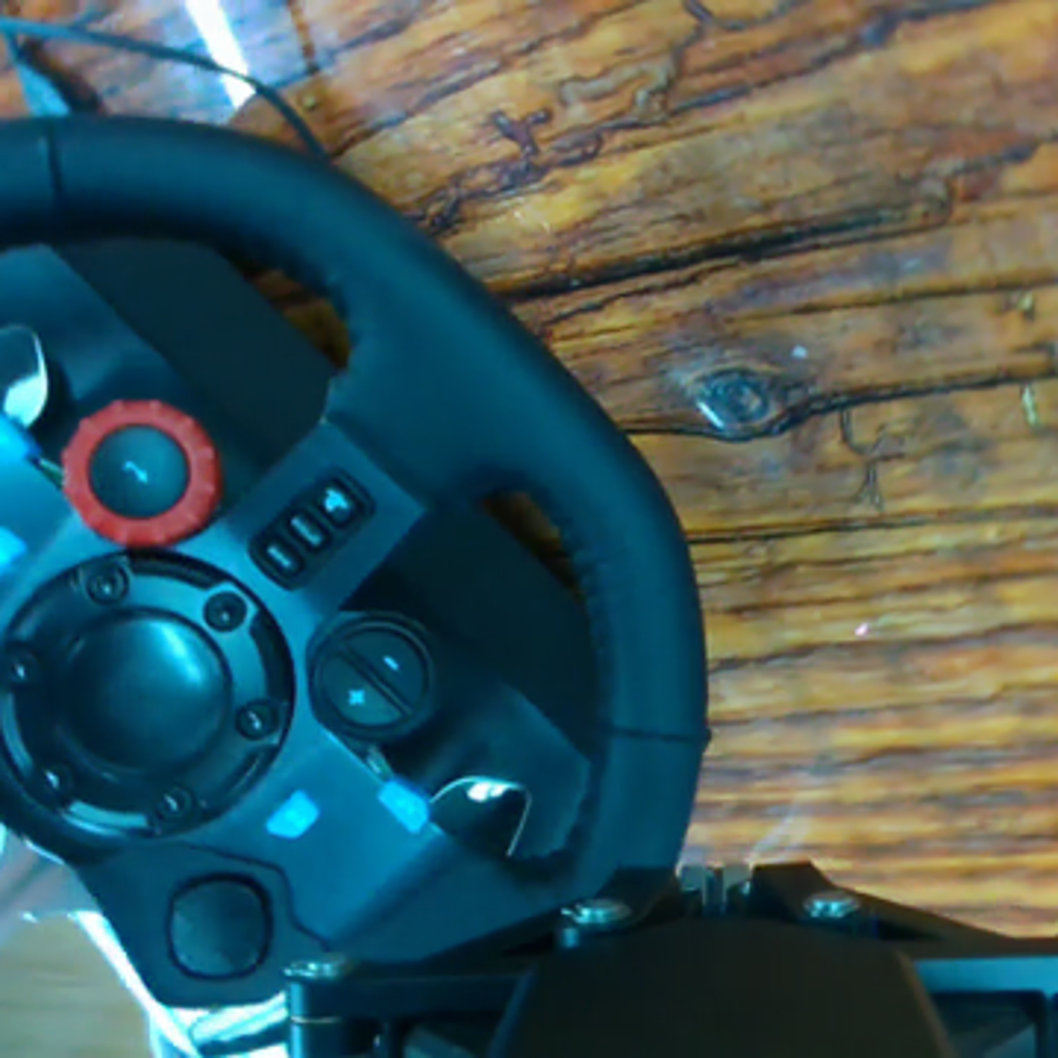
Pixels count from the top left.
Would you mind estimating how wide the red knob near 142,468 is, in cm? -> About 3.6 cm.
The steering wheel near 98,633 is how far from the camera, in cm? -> About 32.9 cm.
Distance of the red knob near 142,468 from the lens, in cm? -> About 32.4 cm.
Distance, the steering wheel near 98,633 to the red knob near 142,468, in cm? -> About 4.3 cm.
